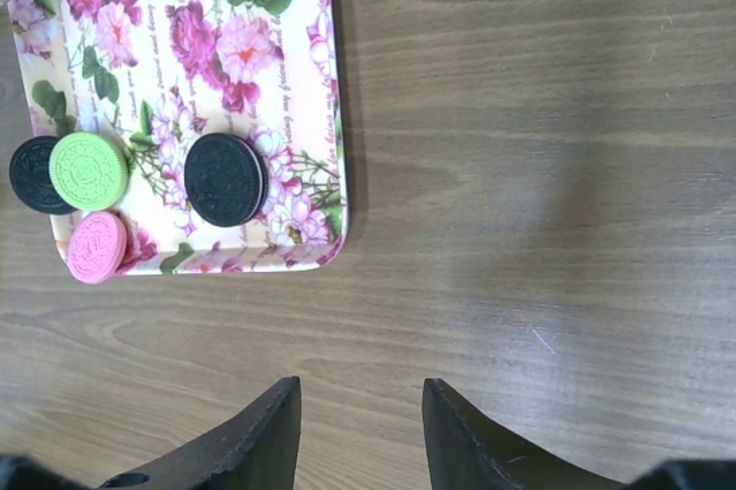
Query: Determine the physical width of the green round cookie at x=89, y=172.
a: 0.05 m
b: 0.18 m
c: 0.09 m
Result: a
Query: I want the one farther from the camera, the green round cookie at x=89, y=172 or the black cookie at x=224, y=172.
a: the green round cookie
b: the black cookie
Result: a
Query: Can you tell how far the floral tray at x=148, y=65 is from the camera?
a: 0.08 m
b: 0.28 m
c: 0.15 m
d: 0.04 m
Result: b
